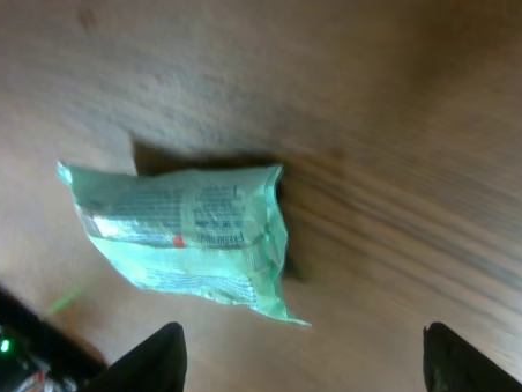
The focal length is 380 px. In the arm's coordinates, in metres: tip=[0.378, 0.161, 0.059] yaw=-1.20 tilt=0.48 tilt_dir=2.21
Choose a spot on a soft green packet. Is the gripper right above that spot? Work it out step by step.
Soft green packet: pixel (185, 229)
Spot straight below the gripper: (378, 214)
Gap right in the picture ≈ -0.073 m
Gap up in the picture ≈ -0.011 m
Picture right, in the arm's axes = (cos(yaw), sin(yaw)) = (cos(-1.20), sin(-1.20)) = (0.362, -0.932)
Picture up, in the arm's axes = (-sin(yaw), cos(yaw)) = (0.932, 0.362)
Move = gap right × picture right + gap up × picture up = -0.073 × (0.362, -0.932) + (-0.011) × (0.932, 0.362) = (-0.037, 0.064) m
New position = tip + move = (0.378, 0.161) + (-0.037, 0.064) = (0.341, 0.225) m
Length of the move = √((-0.037)² + 0.064²) = 0.074 m
Lined up (within 0.02 m)? 0.074 ≥ 0.02, so no
